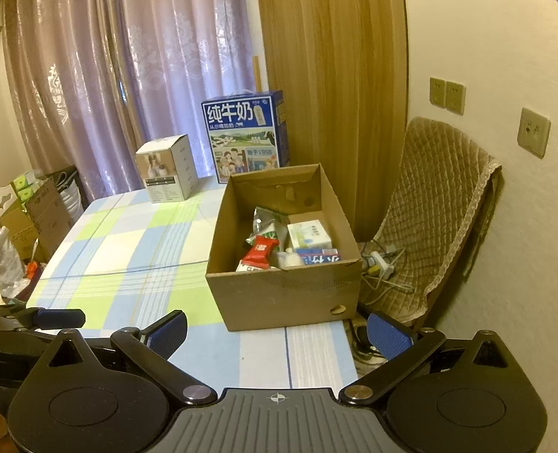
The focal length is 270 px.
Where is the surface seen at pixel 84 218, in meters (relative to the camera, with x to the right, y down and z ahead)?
(-0.709, -0.042, 0.828)

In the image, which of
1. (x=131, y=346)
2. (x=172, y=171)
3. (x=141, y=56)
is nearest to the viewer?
(x=131, y=346)

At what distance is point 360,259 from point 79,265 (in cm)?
71.9

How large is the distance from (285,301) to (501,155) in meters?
0.615

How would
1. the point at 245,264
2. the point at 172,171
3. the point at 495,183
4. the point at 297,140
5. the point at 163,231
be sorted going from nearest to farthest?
the point at 245,264, the point at 495,183, the point at 163,231, the point at 172,171, the point at 297,140

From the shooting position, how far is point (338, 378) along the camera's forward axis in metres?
0.336

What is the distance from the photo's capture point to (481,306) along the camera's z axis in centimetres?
61.9

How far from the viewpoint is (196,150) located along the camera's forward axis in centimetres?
170.7

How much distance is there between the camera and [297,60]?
0.763 meters

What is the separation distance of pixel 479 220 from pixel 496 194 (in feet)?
0.288

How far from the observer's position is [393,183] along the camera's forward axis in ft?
3.498

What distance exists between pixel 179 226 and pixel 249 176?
246 mm

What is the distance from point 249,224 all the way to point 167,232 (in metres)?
0.228

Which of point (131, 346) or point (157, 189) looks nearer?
point (131, 346)

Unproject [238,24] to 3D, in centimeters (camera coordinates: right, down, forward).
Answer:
(-23.4, -118.7, 128.3)

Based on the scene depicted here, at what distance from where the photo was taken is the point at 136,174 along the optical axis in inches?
66.52

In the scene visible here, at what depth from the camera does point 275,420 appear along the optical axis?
4.5 cm

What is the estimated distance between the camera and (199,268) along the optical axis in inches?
22.42

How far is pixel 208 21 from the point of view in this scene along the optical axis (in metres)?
1.244

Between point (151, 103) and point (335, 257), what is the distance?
62.14 inches

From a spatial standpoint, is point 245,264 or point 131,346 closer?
point 131,346

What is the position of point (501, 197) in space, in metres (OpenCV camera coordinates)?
(0.553, -0.086, 0.521)

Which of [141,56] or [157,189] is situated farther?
[141,56]
